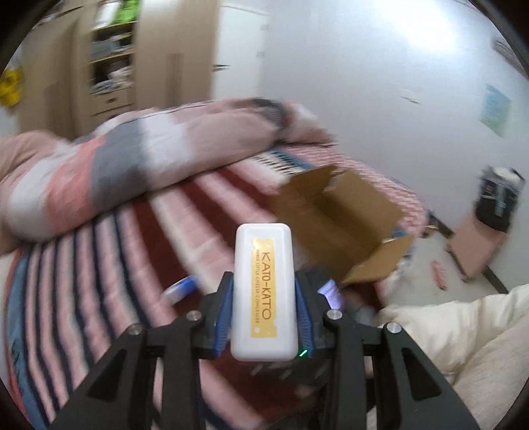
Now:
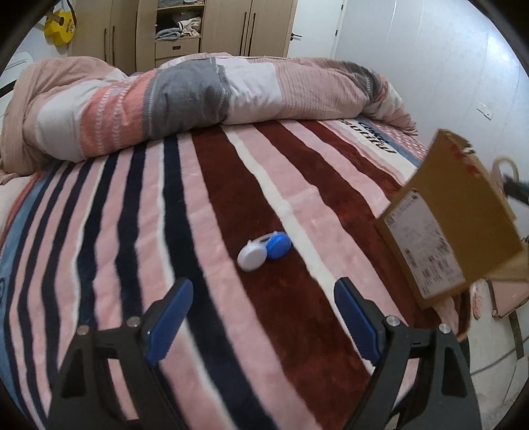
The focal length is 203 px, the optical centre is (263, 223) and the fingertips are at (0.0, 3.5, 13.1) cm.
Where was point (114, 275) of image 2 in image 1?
[96, 323]
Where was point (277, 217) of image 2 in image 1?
[186, 266]
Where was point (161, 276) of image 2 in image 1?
[124, 318]
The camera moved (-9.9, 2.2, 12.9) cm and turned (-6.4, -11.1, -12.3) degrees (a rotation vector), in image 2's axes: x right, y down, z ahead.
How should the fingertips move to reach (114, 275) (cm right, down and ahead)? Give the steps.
Same point in image 1: (96, 323)
Lens distortion: too large to triangulate
Estimated depth ≈ 18.1 cm
Right of the camera ≈ -17.2 cm
Down from the camera ≈ 5.9 cm
Offset = (right, down, depth) − fingertips = (-17.2, 5.9, 18.1) − (0.0, 3.5, 13.1) = (-17.2, 2.4, 5.0) cm
Between the fingers? no
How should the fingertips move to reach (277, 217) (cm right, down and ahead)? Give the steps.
Same point in image 1: (186, 266)
Lens distortion: too large to triangulate
Estimated depth ≈ 25.9 cm
Right of the camera = (x − centre x) × depth ÷ focal length = (277 − 263) × 25.9 ÷ 203 = 1.8 cm
Down from the camera = (y − centre y) × depth ÷ focal length = (217 − 223) × 25.9 ÷ 203 = -0.8 cm
Offset = (right, down, depth) − fingertips = (1.8, -0.8, 25.9) − (0.0, 3.5, 13.1) = (1.8, -4.3, 12.8) cm
Between the fingers? no
